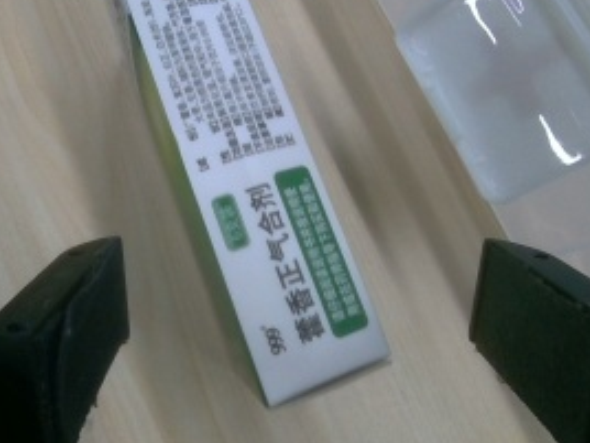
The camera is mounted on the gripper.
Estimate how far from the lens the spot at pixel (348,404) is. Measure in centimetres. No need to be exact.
Approx. 19 centimetres

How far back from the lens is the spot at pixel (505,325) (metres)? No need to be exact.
Approx. 0.09 metres

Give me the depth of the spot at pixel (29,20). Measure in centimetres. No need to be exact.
Approx. 19 centimetres

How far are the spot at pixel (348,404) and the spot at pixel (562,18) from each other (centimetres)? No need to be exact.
Approx. 14 centimetres

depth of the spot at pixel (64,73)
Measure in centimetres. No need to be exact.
Approx. 19 centimetres

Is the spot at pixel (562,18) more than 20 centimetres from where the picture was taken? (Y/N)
N

